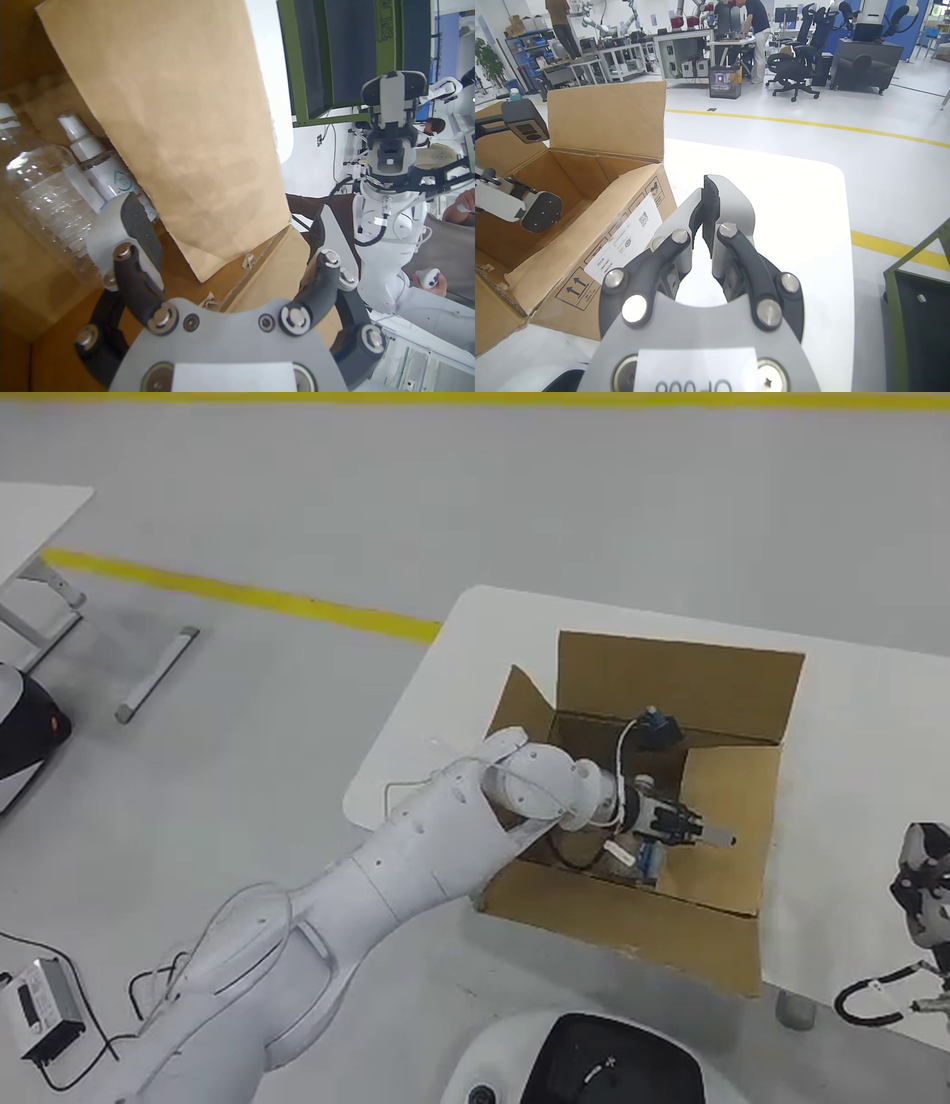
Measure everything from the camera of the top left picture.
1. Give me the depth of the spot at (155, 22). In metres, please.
0.095 metres
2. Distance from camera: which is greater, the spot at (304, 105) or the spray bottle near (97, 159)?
The spot at (304, 105)
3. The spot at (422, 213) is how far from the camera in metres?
0.278 metres
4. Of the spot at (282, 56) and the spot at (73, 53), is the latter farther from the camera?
No
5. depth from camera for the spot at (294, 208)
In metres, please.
1.151 metres
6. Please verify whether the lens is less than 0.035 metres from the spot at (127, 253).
No
